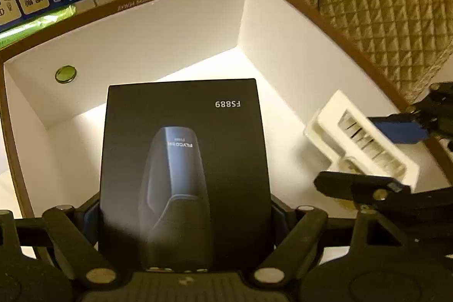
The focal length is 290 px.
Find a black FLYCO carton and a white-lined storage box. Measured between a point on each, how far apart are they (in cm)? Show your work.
Black FLYCO carton: pixel (186, 191), depth ≈ 12.0 cm
White-lined storage box: pixel (228, 22), depth ≈ 29.9 cm
Difference in the image plane ≈ 14.8 cm
Depth difference = 29.9 - 12.0 = 17.9 cm
Total distance = sqrt(difference in the image plane^2 + depth difference^2) = sqrt(14.8^2 + 17.9^2) = 23.2 cm
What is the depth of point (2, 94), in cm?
16.7
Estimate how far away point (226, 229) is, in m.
0.114
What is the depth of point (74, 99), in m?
0.269
